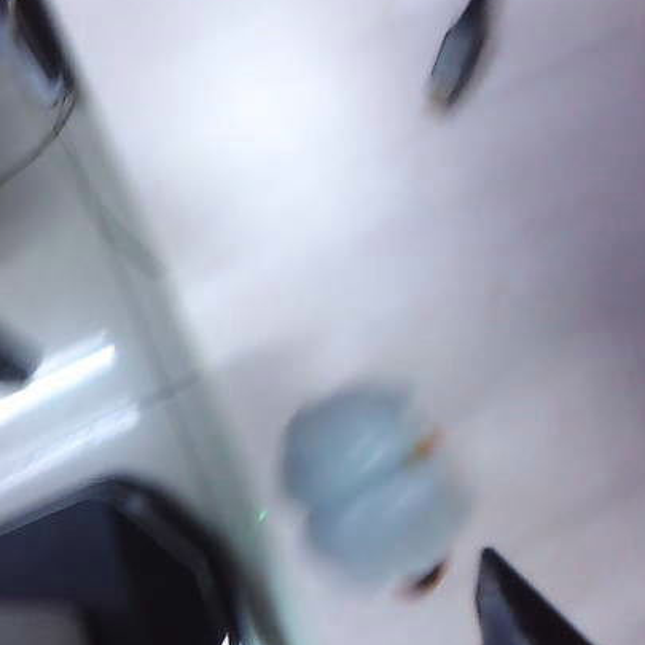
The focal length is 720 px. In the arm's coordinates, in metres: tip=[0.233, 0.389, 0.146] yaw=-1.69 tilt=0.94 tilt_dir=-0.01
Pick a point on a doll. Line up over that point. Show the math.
Doll: at (375, 488)
Spot straight below the gripper: (291, 570)
Gap right in the picture ≈ 0.024 m
Gap up in the picture ≈ 0.015 m
Picture right, in the arm's axes = (cos(yaw), sin(yaw)) = (cos(-1.69), sin(-1.69)) = (-0.119, -0.993)
Picture up, in the arm's axes = (-sin(yaw), cos(yaw)) = (0.993, -0.119)
Move = gap right · picture right + gap up · picture up = 0.024 · (-0.119, -0.993) + 0.015 · (0.993, -0.119) = (0.012, -0.026) m
Target = tip + move = (0.233, 0.389) + (0.012, -0.026) = (0.245, 0.363) m
Distance to move = √(0.012² + (-0.026)²) = 0.029 m
Lined up before moving (within 0.02 m)? 0.029 ≥ 0.02, so no
